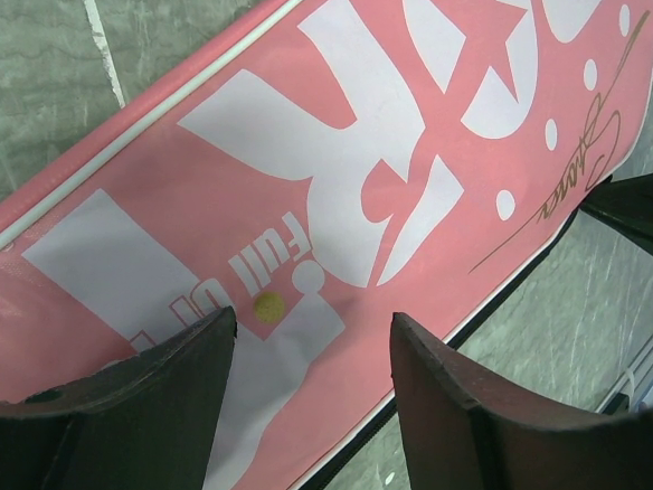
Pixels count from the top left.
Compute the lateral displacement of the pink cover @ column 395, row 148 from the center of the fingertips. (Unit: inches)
1.4 inches to the right or so.
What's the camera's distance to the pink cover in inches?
Its depth is about 7.3 inches.
